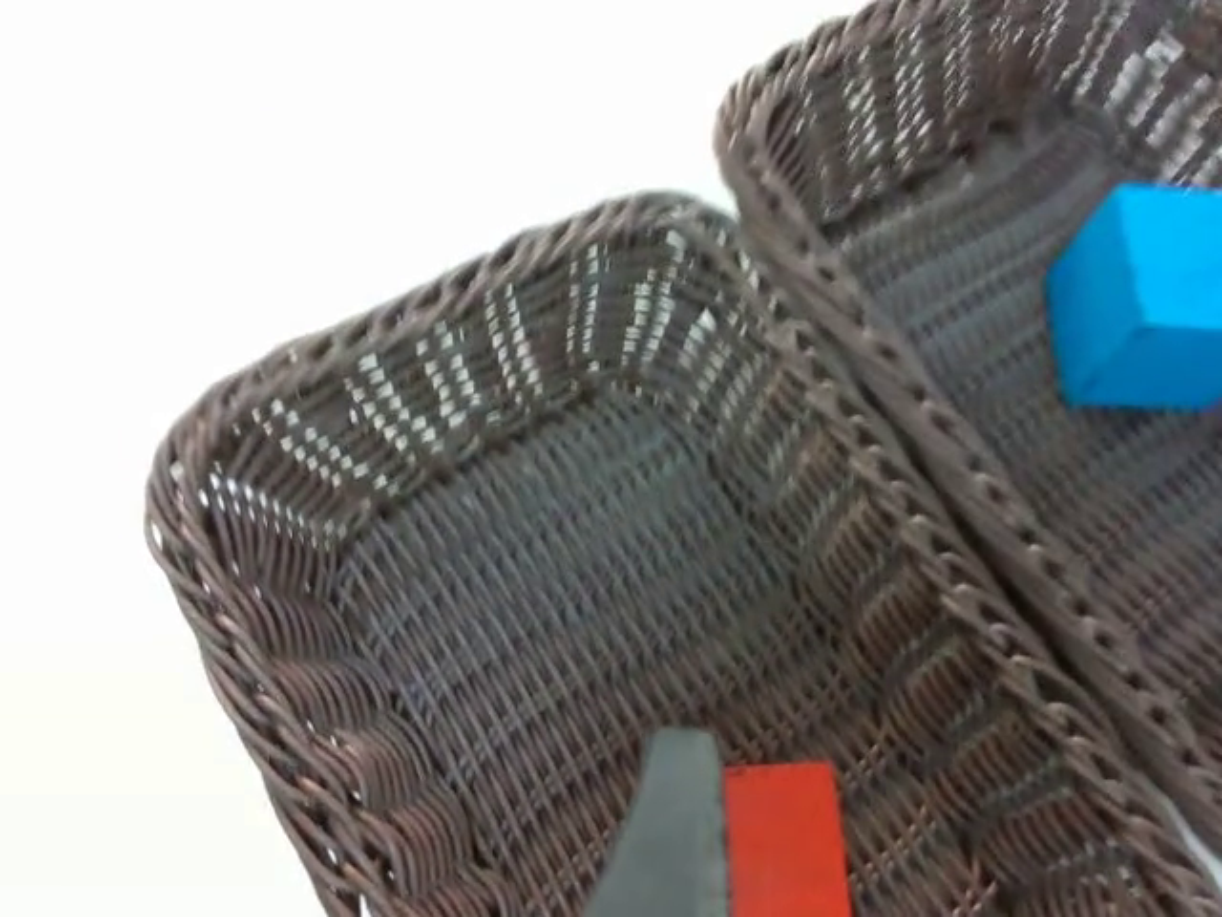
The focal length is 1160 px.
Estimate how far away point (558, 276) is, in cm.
34.8
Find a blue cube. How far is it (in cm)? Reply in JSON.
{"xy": [1142, 298], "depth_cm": 34.1}
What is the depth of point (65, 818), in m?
0.340
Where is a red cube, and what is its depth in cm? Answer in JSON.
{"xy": [787, 845], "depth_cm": 28.9}
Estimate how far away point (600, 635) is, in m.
0.357
